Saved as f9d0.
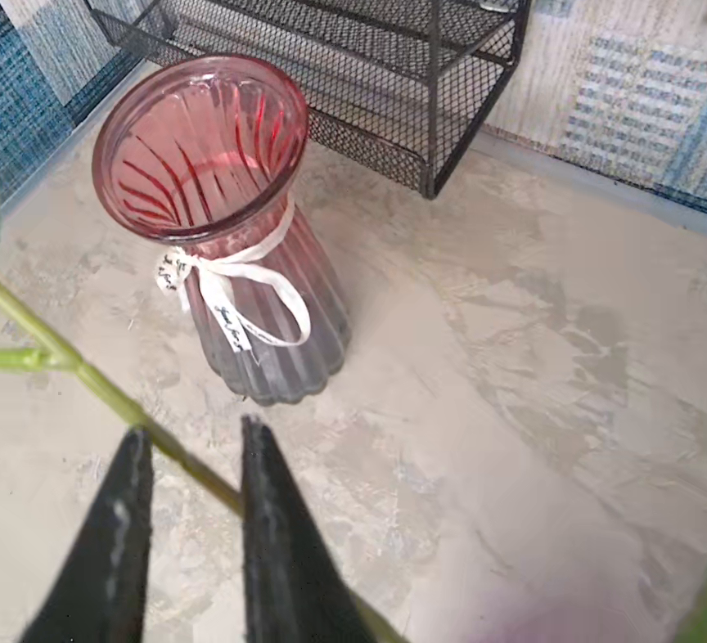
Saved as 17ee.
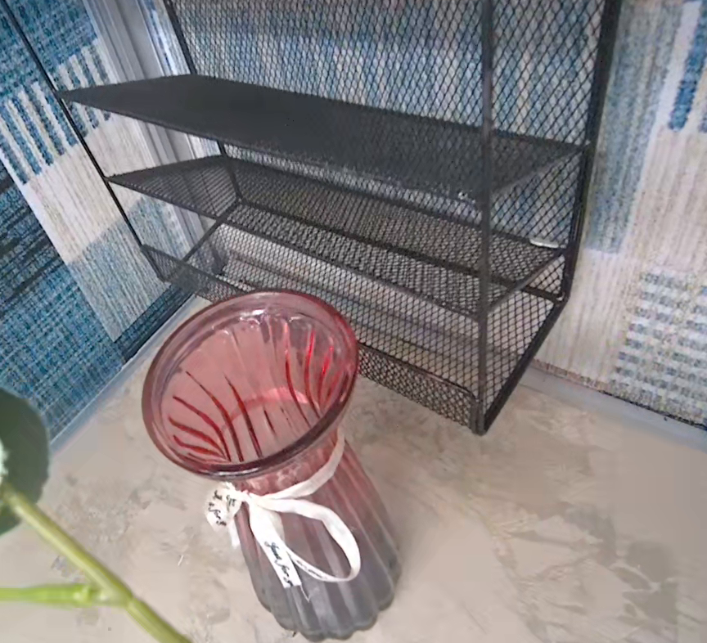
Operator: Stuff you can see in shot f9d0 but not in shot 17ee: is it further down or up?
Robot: down
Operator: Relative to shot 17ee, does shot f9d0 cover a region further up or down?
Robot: down
